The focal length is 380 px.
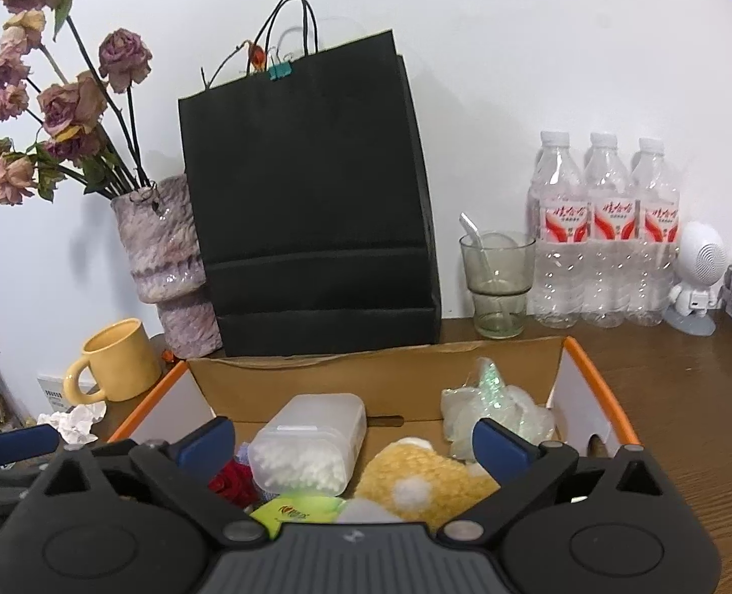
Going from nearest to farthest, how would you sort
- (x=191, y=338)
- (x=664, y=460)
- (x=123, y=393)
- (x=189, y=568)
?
(x=189, y=568) < (x=664, y=460) < (x=123, y=393) < (x=191, y=338)

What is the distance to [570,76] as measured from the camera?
1.090 feet

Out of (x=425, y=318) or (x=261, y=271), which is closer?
(x=425, y=318)

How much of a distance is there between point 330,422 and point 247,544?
0.192 m

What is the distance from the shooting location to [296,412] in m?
0.253

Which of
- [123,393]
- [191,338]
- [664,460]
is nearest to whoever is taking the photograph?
[664,460]

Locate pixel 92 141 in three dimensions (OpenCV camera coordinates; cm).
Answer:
(-29.3, -17.9, 30.1)

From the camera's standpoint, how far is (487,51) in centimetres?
34.6

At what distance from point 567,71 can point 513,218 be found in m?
0.200

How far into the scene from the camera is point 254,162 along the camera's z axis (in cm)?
35.1

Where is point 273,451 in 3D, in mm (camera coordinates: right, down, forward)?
(-60, 98, 221)

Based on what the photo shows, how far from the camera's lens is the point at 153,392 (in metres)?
0.263

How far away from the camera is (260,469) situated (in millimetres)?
219

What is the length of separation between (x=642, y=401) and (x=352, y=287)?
0.302 m

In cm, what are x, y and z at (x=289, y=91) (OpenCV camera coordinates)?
(-7.1, -20.0, 31.8)

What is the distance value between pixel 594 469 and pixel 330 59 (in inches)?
13.90

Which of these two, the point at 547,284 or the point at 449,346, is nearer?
the point at 449,346

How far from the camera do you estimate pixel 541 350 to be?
0.855 feet

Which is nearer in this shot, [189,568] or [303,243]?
[189,568]

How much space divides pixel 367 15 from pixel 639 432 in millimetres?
509

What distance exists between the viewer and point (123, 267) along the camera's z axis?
0.584 m

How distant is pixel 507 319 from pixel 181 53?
0.565m

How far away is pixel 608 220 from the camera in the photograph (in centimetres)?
34.0
